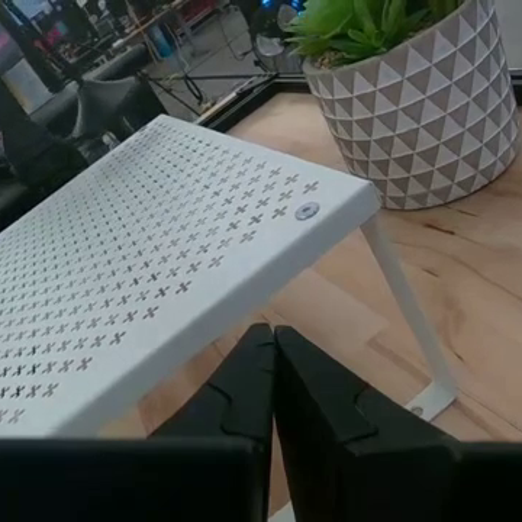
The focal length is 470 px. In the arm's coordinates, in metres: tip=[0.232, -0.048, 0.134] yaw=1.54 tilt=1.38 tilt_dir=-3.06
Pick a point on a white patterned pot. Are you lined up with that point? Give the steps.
White patterned pot: pixel (419, 108)
Going straight down, the gripper lands: below the picture
Error right in the picture ≈ 0.095 m
Error up in the picture ≈ 0.235 m
Picture right, in the arm's axes = (cos(yaw), sin(yaw)) = (cos(1.54), sin(1.54)) = (0.031, 1.000)
Picture up, in the arm's axes = (-sin(yaw), cos(yaw)) = (-1.000, 0.031)
Move = error right · picture right + error up · picture up = 0.095 · (0.031, 1.000) + 0.235 · (-1.000, 0.031) = (-0.232, 0.102) m
New position = tip + move = (0.232, -0.048) + (-0.232, 0.102) = (0.000, 0.054) m
Distance to move = √((-0.232)² + 0.102²) = 0.253 m
Lined up (within 0.02 m)? 0.253 ≥ 0.02, so no
